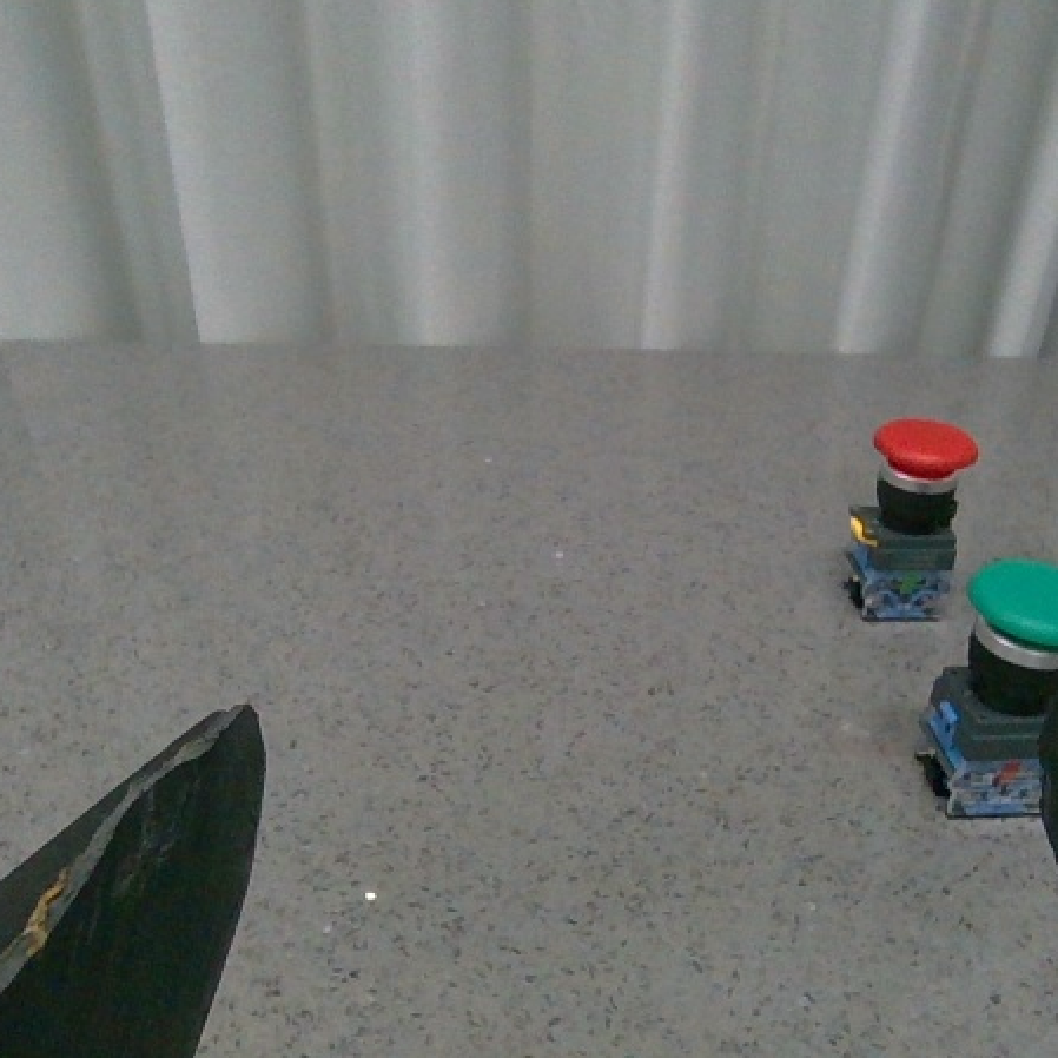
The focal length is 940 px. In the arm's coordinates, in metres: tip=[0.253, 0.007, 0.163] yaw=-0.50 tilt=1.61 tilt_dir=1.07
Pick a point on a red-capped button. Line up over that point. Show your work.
Red-capped button: pixel (915, 519)
Spot straight below the gripper: below the image
Offset right in the image ≈ 0.138 m
Offset up in the image ≈ 0.250 m
Image right, in the arm's axes = (cos(yaw), sin(yaw)) = (cos(-0.50), sin(-0.50)) = (0.878, -0.479)
Image up, in the arm's axes = (-sin(yaw), cos(yaw)) = (0.479, 0.878)
Move = offset right × image right + offset up × image up = 0.138 × (0.878, -0.479) + 0.250 × (0.479, 0.878) = (0.241, 0.153) m
New position = tip + move = (0.253, 0.007) + (0.241, 0.153) = (0.494, 0.160) m
Distance to move = √(0.241² + 0.153²) = 0.285 m
Lined up before the move (within 0.02 m)? 0.285 ≥ 0.02, so no
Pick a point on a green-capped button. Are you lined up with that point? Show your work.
Green-capped button: pixel (1014, 684)
Spot straight below the gripper: below the image
Offset right in the image ≈ 0.131 m
Offset up in the image ≈ 0.144 m
Image right, in the arm's axes = (cos(yaw), sin(yaw)) = (cos(-0.50), sin(-0.50)) = (0.878, -0.479)
Image up, in the arm's axes = (-sin(yaw), cos(yaw)) = (0.479, 0.878)
Move = offset right × image right + offset up × image up = 0.131 × (0.878, -0.479) + 0.144 × (0.479, 0.878) = (0.184, 0.064) m
New position = tip + move = (0.253, 0.007) + (0.184, 0.064) = (0.437, 0.071) m
Distance to move = √(0.184² + 0.064²) = 0.195 m
Lined up (within 0.02 m)? 0.195 ≥ 0.02, so no
